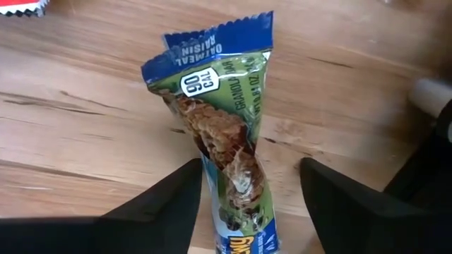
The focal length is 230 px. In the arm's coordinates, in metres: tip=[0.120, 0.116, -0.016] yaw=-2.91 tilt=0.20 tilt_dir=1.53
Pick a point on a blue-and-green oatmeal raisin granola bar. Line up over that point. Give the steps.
Blue-and-green oatmeal raisin granola bar: pixel (222, 121)
Spot straight below the gripper: (252, 166)
Offset right in the picture ≈ -0.012 m
Offset up in the picture ≈ 0.036 m
Picture right, in the arm's axes = (cos(yaw), sin(yaw)) = (cos(-2.91), sin(-2.91)) = (-0.973, -0.230)
Picture up, in the arm's axes = (-sin(yaw), cos(yaw)) = (0.230, -0.973)
Move = offset right · picture right + offset up · picture up = -0.012 · (-0.973, -0.230) + 0.036 · (0.230, -0.973) = (0.020, -0.032) m
New position = tip + move = (0.120, 0.116) + (0.020, -0.032) = (0.140, 0.084) m
Distance to move = √(0.020² + (-0.032)²) = 0.038 m
Lined up to begin with (within 0.02 m)? 0.038 ≥ 0.02, so no
